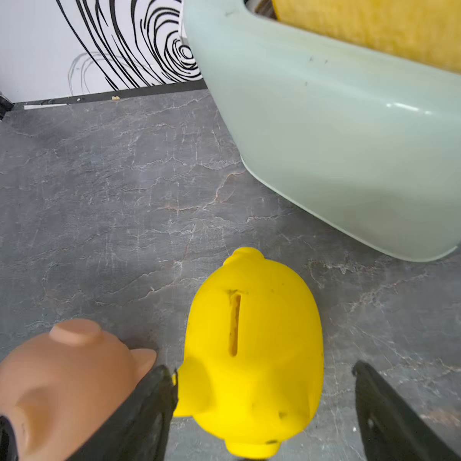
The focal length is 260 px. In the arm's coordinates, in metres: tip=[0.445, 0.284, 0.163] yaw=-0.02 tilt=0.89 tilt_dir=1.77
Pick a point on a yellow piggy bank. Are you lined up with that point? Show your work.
Yellow piggy bank: pixel (250, 373)
Where the gripper would land if lowered vertically: (287, 366)
Error right in the picture ≈ -0.019 m
Error up in the picture ≈ -0.003 m
Picture right, in the arm's axes = (cos(yaw), sin(yaw)) = (cos(-0.02), sin(-0.02)) = (1.000, -0.020)
Picture up, in the arm's axes = (-sin(yaw), cos(yaw)) = (0.020, 1.000)
Move = error right * picture right + error up * picture up = -0.019 * (1.000, -0.020) + (-0.003) * (0.020, 1.000) = (-0.019, -0.003) m
Target = tip + move = (0.445, 0.284) + (-0.019, -0.003) = (0.426, 0.281) m
Distance to move = sqrt((-0.019)^2 + (-0.003)^2) = 0.019 m
Lined up (within 0.02 m)? 0.019 < 0.02, so yes
